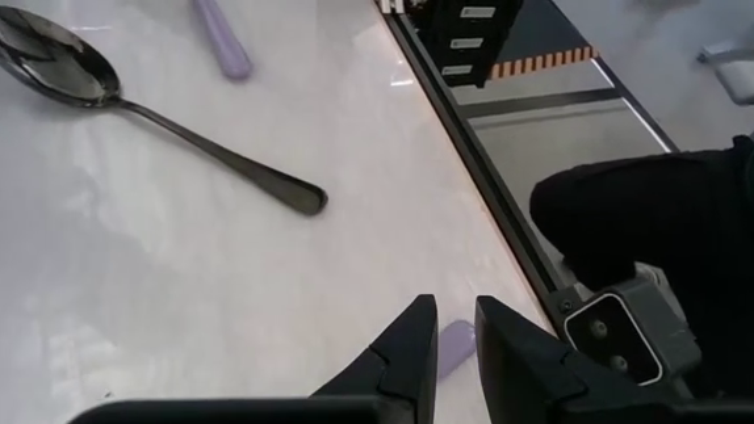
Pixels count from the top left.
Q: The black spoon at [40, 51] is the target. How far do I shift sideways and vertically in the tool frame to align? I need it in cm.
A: left: 20.1, up: 7.2
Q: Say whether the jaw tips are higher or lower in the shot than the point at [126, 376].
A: higher
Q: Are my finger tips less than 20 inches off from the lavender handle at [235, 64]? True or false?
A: true
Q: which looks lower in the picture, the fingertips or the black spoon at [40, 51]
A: the fingertips
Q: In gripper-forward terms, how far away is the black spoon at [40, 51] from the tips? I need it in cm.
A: 13.5
